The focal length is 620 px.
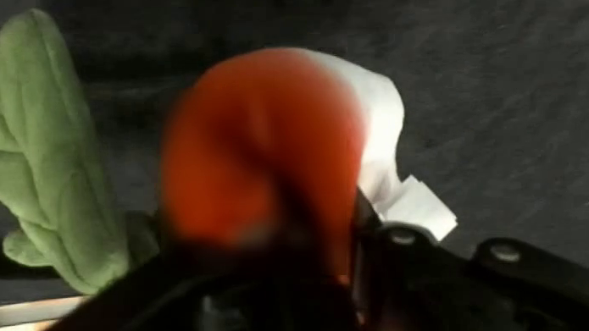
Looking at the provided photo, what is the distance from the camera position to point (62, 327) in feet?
0.32

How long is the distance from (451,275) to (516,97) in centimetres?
27.4

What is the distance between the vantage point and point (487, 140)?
0.38 meters

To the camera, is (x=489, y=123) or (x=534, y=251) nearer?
(x=534, y=251)

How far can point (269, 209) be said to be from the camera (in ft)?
0.44

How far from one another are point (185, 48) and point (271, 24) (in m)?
0.04

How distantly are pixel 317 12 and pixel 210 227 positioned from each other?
7.74 inches

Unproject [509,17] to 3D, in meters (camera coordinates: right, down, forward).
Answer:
(0.108, -0.076, 0.333)

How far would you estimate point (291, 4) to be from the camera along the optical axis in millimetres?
300

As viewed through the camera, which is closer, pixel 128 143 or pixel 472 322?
pixel 472 322

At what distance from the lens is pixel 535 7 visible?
0.33 meters

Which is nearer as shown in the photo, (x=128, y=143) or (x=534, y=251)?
(x=534, y=251)

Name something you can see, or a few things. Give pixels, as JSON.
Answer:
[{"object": "long green plush leaf", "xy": [38, 148]}]

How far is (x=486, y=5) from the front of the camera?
32.6cm

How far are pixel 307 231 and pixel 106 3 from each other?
0.19m

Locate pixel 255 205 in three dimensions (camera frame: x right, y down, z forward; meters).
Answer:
(-0.009, 0.008, 0.134)

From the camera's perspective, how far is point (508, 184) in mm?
409

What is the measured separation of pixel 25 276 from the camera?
0.35m
